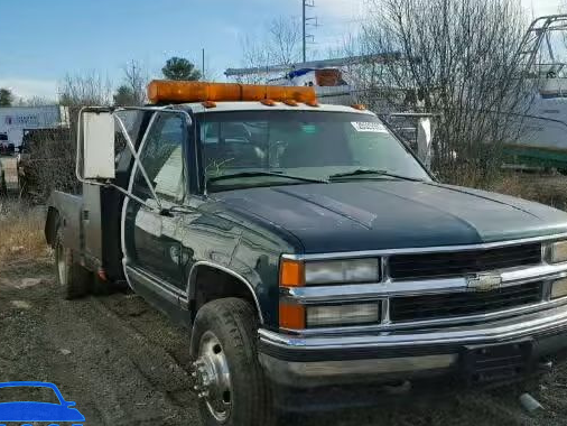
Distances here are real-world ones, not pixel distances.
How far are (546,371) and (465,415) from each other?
0.60m

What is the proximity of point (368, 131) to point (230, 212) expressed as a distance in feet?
5.53

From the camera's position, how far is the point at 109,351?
5.45 m

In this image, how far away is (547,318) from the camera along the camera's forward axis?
349cm

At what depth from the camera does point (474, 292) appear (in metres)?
3.29

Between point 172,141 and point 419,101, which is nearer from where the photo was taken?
point 172,141

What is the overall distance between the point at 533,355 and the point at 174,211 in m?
2.28

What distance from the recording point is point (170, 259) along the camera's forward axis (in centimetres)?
439

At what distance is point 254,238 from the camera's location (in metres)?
3.42

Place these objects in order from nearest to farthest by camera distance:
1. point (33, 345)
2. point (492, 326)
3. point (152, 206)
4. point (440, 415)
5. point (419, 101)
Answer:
point (492, 326) < point (440, 415) < point (152, 206) < point (33, 345) < point (419, 101)

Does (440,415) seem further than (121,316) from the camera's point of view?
No

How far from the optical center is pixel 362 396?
3253mm

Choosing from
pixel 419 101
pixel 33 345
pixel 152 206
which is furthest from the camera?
pixel 419 101

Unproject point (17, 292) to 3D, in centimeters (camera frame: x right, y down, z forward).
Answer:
(-294, 87, 774)

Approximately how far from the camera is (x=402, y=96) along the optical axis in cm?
1157

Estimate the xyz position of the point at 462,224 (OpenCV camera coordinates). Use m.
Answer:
(0.88, 0.06, 3.37)

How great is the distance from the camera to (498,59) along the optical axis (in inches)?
436

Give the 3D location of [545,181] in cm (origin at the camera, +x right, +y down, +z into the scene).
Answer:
(477, -58, 1246)

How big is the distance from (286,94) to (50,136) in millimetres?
11344

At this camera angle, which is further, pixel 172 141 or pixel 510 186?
pixel 510 186

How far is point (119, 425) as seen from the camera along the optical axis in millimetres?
4070

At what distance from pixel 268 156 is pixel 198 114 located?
0.54 metres

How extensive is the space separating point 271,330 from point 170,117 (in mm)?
2180
